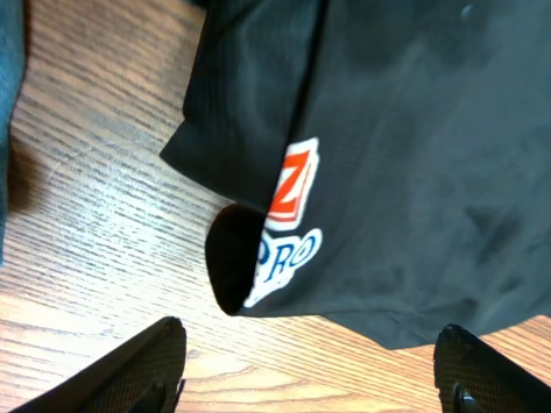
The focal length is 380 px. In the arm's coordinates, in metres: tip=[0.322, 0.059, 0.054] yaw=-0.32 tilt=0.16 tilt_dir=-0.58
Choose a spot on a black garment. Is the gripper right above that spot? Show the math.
Black garment: at (473, 111)
Going straight down, the gripper lands at: (290, 231)
Offset right in the image ≈ 0.072 m
Offset up in the image ≈ 0.039 m
Image right, in the arm's axes = (cos(yaw), sin(yaw)) = (cos(-0.32), sin(-0.32)) = (0.949, -0.315)
Image up, in the arm's axes = (-sin(yaw), cos(yaw)) = (0.315, 0.949)
Move = offset right × image right + offset up × image up = 0.072 × (0.949, -0.315) + 0.039 × (0.315, 0.949) = (0.081, 0.014) m
New position = tip + move = (0.322, 0.059) + (0.081, 0.014) = (0.403, 0.073) m
Length of the move = √(0.081² + 0.014²) = 0.082 m
Lined up (within 0.02 m)? 0.082 ≥ 0.02, so no
